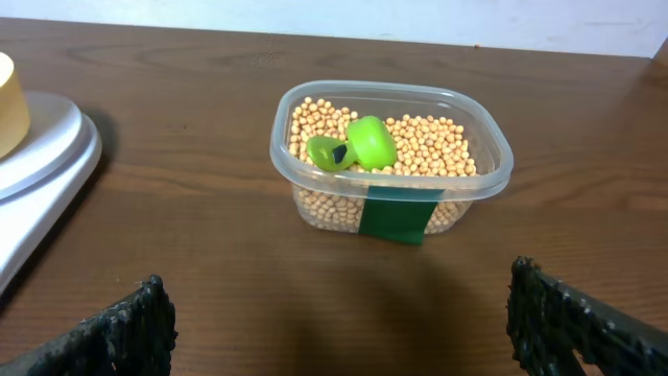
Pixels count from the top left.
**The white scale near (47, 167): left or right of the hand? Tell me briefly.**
Left, as far as I can tell.

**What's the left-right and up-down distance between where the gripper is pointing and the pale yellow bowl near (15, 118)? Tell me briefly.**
It needs 8.6 in left and 0.7 in up.

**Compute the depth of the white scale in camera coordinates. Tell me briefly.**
9.3 in from the camera.

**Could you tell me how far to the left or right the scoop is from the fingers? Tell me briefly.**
Maybe 1.1 in right.

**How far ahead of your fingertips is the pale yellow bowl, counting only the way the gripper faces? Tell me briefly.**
Close to 6.2 in.

